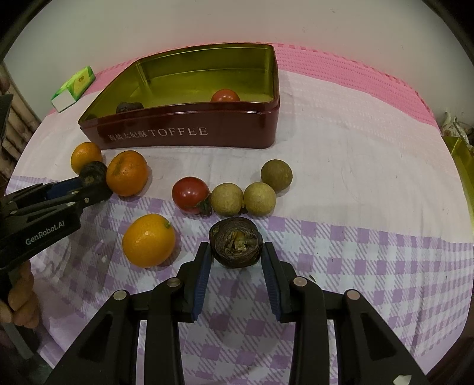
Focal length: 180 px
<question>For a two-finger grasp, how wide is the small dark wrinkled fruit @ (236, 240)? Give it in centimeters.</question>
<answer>3.3</answer>
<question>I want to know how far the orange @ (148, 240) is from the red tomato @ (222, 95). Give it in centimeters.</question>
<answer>15.1</answer>
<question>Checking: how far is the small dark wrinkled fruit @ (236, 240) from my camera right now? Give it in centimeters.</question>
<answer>11.1</answer>
